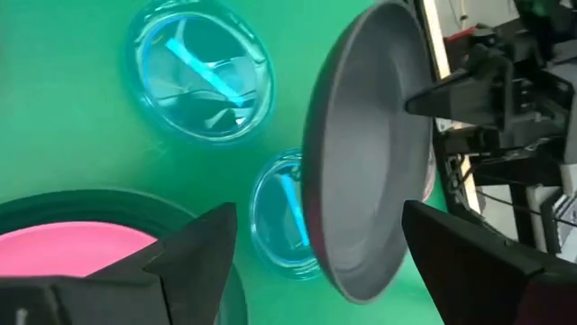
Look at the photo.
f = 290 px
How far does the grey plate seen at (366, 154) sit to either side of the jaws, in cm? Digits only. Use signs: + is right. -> +5.1
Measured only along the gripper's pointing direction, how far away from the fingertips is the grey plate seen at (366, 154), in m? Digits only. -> 0.131
